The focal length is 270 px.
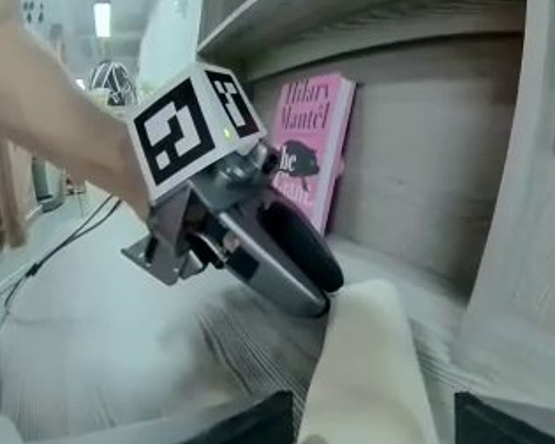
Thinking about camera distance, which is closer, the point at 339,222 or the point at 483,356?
the point at 483,356

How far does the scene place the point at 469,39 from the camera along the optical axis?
0.680 feet

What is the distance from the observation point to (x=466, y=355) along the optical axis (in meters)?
0.134

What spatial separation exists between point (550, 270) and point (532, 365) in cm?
10.0

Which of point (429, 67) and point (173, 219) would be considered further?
point (429, 67)

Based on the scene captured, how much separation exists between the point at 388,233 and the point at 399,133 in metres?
0.134

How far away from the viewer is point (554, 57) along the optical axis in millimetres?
93

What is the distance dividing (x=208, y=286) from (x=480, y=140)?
34.8 centimetres

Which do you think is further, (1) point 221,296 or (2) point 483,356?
(1) point 221,296

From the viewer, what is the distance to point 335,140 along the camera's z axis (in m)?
0.363

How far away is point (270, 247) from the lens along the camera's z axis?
187mm

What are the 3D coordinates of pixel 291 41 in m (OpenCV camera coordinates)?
(0.007, -0.322, 0.451)

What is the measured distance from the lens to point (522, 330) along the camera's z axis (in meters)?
0.160

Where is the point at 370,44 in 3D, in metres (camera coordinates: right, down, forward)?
(0.105, -0.238, 0.312)

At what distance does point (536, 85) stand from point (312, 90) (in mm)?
336

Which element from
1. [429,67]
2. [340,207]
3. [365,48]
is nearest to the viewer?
[429,67]

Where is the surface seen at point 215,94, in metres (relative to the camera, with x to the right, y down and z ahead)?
(-0.041, -0.080, 0.171)

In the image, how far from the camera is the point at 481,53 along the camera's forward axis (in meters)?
0.200

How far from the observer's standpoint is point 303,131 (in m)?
0.405

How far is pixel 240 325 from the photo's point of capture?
0.822 feet

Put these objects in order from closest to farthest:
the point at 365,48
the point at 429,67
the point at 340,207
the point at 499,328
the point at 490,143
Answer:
the point at 499,328
the point at 490,143
the point at 429,67
the point at 365,48
the point at 340,207

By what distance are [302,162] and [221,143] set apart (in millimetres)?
259

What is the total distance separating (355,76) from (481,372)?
1.298 feet
